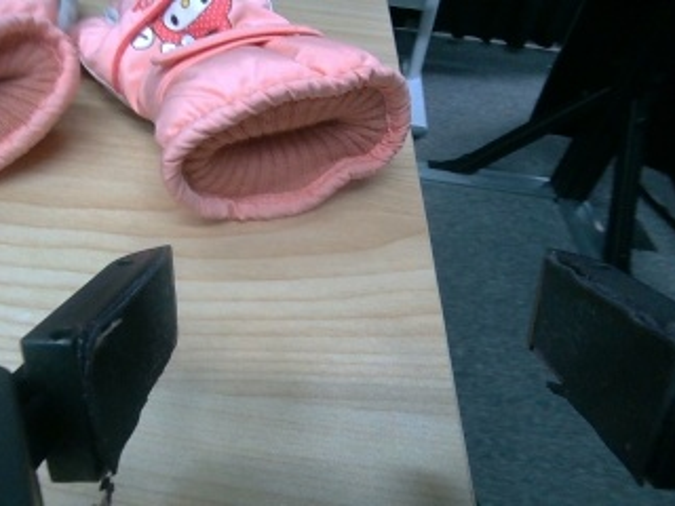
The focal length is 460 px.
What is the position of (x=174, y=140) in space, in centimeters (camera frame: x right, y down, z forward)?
(-5.1, -3.5, 13.9)

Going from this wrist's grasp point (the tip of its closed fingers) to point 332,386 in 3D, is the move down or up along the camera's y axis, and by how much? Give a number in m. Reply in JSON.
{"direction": "down", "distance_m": 0.033}

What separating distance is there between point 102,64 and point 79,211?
0.259ft

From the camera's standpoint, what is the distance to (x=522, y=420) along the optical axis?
82.2 cm

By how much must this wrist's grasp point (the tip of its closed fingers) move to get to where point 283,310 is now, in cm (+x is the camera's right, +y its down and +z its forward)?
(-1.9, 1.3, 3.8)

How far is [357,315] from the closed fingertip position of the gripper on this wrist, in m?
0.043

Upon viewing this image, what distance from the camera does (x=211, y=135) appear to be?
0.140 metres

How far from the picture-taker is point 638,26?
1.085m

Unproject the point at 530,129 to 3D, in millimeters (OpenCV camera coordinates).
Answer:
(485, -312, 1189)

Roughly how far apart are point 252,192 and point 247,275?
0.033 metres

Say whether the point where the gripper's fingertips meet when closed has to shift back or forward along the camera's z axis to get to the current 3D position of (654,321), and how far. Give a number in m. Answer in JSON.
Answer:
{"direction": "back", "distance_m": 0.043}

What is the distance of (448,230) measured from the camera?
1.150 meters

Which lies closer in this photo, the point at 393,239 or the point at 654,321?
the point at 654,321

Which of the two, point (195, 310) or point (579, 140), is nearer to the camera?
point (195, 310)

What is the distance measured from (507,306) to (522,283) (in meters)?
0.091

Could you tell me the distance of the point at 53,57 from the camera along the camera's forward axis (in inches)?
6.66

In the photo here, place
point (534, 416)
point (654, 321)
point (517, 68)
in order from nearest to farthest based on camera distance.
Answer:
1. point (654, 321)
2. point (534, 416)
3. point (517, 68)

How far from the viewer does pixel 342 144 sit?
0.587 feet

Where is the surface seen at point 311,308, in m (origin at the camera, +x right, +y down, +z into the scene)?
(-0.009, 0.019, 0.152)

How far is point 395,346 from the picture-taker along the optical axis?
0.147 meters

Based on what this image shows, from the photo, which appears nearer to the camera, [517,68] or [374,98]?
[374,98]

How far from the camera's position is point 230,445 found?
118 millimetres

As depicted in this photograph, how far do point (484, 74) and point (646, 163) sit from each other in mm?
849

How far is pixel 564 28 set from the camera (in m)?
2.061

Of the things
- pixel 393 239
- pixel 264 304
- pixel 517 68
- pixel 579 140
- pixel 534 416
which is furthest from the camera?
pixel 517 68

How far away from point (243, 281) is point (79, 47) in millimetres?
154

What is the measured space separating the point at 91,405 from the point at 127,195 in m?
0.134
